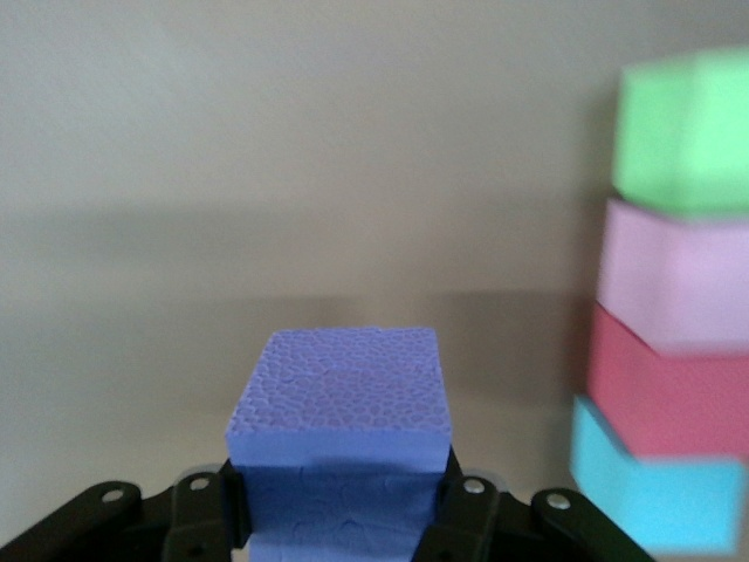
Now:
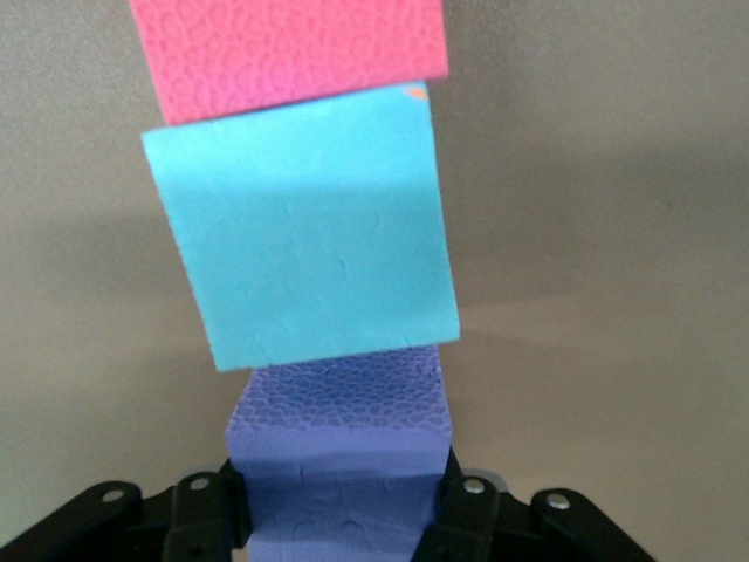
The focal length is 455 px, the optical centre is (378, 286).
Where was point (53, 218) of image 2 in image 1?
[476, 415]
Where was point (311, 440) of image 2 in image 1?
moved
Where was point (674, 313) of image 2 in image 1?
out of view
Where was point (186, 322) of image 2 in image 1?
[531, 472]
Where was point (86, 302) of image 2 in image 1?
[476, 457]
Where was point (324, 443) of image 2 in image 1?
moved
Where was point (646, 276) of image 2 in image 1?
out of view
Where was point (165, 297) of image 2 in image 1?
[524, 458]
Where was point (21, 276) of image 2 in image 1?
hidden
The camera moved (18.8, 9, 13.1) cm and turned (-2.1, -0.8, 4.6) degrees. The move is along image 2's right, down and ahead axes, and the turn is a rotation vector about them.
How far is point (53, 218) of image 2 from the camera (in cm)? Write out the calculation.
Same point in image 1: (476, 415)
Lens distortion: small
Without the rotation = (476, 415) rotated by (2.1, 0.8, -4.6) degrees = (491, 389)
Disparity in x = 491 - 53 = 438 px
Pixels from centre = 491 - 378 = 113 px
Depth = (focal length · move right - pixels from centre · move ahead) / disparity = (455 · 18.8 - 113 · 13.1) / 438 = (8554 - 1480.3) / 438 = 7073.7 / 438 = 16.1 cm
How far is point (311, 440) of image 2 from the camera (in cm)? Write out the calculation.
Same point in image 1: it moved, so can't triangulate
Estimated depth ≈ 11.6 cm
